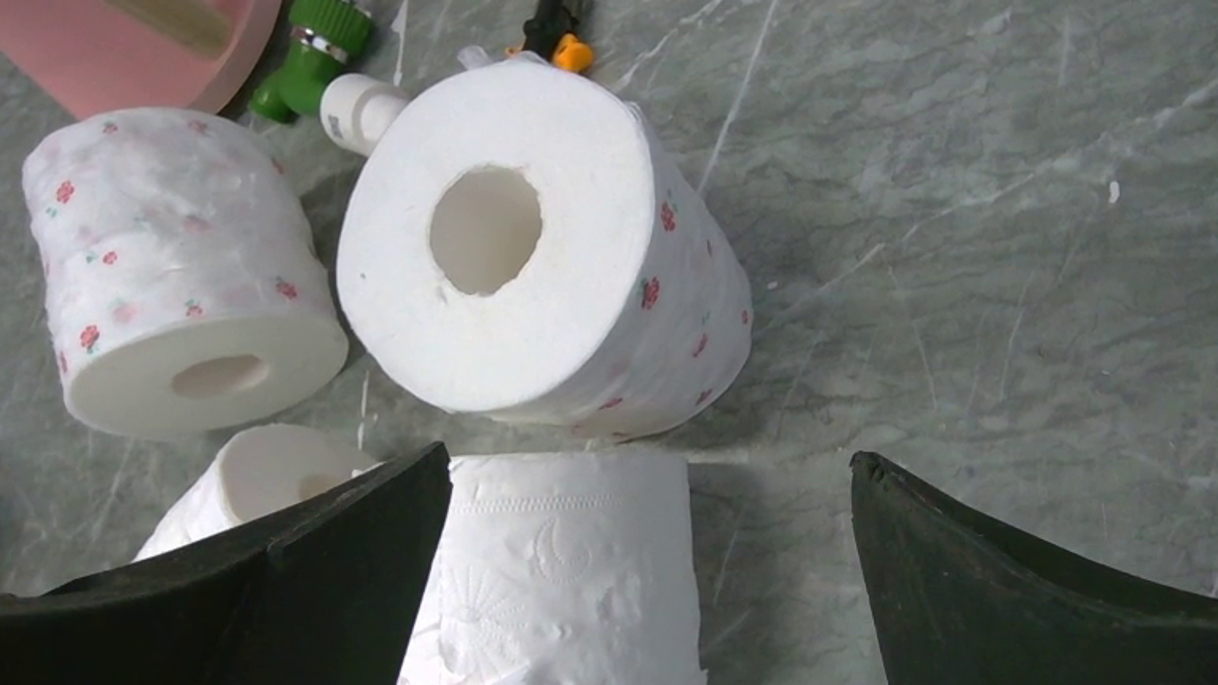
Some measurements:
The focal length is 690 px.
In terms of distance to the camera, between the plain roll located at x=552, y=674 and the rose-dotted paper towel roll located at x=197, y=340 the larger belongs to the rose-dotted paper towel roll.
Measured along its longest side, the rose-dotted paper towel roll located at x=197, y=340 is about 15.3 cm.
